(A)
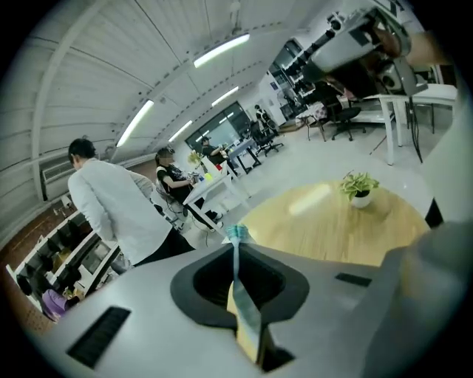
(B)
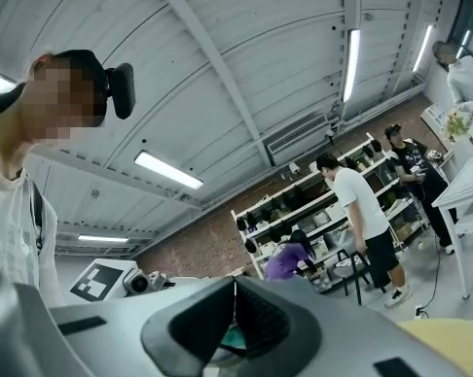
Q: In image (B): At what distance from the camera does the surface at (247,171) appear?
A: The camera sees the surface at (247,171) at a depth of 11.8 feet.
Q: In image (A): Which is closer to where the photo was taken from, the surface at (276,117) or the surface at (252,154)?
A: For the surface at (276,117) versus the surface at (252,154), closer to the camera is the surface at (252,154).
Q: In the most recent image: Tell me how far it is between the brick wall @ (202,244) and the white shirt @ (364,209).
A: The estimated distance from the white shirt @ (364,209) to the brick wall @ (202,244) is 11.5 feet.
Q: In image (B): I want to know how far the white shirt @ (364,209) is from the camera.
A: The distance from the camera to the white shirt @ (364,209) is 3.3 feet.
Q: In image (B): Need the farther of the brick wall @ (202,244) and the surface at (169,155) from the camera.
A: Of the brick wall @ (202,244) and the surface at (169,155), the one with the larger depth is the brick wall @ (202,244).
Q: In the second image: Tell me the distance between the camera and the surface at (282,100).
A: The range from the camera to the surface at (282,100) is 7.1 feet.
